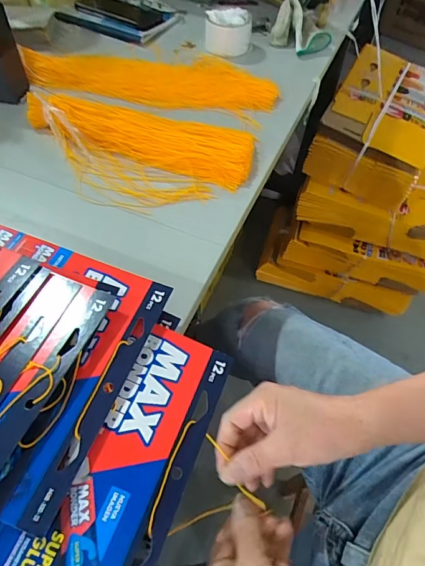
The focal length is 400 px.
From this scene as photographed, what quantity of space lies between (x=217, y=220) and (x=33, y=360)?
27.6 cm

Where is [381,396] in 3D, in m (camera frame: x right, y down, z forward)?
(0.139, 0.094, 0.328)

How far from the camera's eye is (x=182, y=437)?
1.092 ft

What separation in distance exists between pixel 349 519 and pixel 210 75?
65.4 cm

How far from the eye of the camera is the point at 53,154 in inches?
21.77

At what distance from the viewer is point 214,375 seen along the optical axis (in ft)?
1.204

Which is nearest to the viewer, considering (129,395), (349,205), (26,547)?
(26,547)

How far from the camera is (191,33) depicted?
81.0 centimetres

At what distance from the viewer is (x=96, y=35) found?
2.496 feet

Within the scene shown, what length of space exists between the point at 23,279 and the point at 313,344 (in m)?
0.357

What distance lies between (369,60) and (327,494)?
1071mm

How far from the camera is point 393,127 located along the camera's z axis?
3.292ft

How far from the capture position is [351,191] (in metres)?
1.024

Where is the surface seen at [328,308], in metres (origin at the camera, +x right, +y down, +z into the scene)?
(0.402, 0.089, 1.376)

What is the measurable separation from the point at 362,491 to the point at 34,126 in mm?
623

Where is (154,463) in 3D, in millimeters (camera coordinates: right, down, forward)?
(-46, 145, 318)

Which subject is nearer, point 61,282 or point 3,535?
point 3,535

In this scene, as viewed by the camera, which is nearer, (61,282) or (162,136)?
(61,282)

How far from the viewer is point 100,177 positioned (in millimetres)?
536

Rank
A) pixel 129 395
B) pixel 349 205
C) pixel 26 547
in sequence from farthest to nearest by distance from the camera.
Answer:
pixel 349 205
pixel 129 395
pixel 26 547

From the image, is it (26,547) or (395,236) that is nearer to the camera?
(26,547)

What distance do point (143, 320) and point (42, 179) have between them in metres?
0.280

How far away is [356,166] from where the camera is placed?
97.8cm
